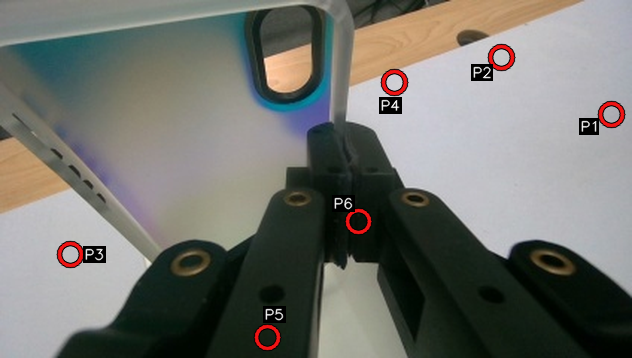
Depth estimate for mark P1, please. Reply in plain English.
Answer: I'd estimate 327 mm.
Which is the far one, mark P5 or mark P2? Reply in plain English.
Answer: Mark P2 is the farther one.
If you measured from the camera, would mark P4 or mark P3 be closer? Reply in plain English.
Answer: Mark P3 is nearer.
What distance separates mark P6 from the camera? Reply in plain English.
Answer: It's 91 mm away.
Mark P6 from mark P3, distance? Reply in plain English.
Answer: Roughly 238 mm in a straight line.
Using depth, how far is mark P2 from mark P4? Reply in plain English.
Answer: Approximately 137 mm.
